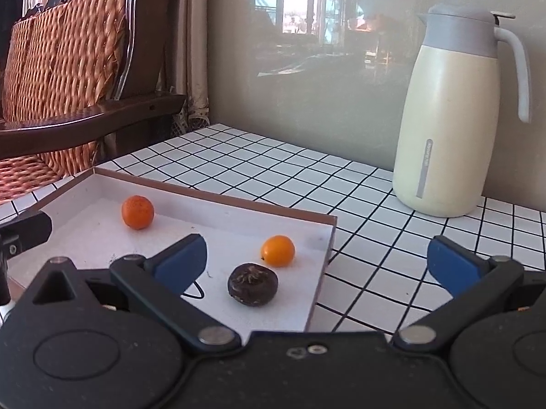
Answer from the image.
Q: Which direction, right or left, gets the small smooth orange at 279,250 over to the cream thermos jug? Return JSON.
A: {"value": "right"}
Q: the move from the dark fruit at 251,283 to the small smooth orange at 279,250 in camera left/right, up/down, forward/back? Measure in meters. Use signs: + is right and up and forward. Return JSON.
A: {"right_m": 0.019, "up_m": 0.017, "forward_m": 0.050}
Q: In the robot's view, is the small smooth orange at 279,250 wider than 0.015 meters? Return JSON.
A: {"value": true}
